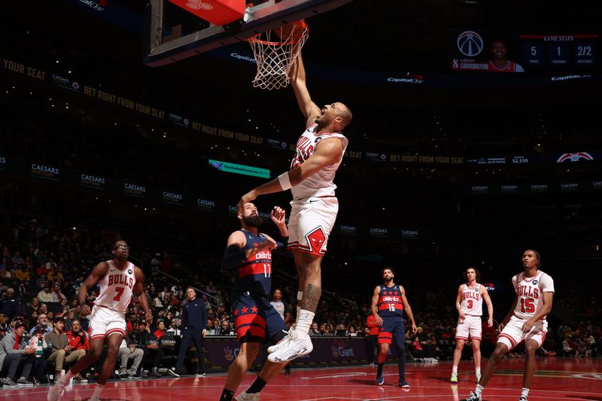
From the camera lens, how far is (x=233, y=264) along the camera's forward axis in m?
6.13

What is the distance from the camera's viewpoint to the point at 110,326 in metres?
8.59

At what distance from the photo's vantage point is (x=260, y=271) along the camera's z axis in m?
6.67

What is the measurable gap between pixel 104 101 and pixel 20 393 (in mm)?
19911

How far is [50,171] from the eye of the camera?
2442cm

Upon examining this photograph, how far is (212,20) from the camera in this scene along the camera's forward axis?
720cm

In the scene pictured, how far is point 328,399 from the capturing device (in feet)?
29.7

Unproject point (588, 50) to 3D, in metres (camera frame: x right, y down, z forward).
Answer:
(16.24, -8.51, 34.28)

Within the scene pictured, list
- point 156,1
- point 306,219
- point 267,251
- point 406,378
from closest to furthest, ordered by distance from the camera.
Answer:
1. point 306,219
2. point 267,251
3. point 156,1
4. point 406,378

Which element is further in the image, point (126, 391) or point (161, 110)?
point (161, 110)

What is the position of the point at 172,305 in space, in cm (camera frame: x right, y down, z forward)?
(-436, 355, 2059)

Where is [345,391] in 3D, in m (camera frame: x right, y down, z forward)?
(0.78, 3.32, 10.53)

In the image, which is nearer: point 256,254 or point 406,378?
point 256,254

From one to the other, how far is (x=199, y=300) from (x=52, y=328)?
3.29m

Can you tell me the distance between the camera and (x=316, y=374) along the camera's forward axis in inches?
607

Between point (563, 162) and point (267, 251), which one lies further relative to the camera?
point (563, 162)

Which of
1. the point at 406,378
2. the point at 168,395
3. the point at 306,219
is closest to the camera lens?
the point at 306,219

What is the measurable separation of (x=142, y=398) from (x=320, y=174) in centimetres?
555

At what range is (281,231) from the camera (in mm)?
6098

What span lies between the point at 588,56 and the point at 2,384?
110 feet

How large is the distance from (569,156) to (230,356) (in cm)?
3049

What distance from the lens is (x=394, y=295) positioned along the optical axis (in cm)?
1274

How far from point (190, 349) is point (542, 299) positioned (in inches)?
354
